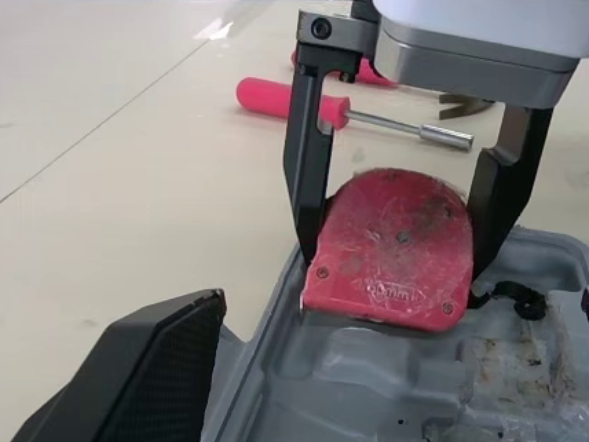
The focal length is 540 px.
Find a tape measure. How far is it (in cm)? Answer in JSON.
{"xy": [391, 248], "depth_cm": 19.1}
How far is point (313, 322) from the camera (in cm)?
20.3
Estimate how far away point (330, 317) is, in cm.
20.4
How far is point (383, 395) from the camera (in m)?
0.175
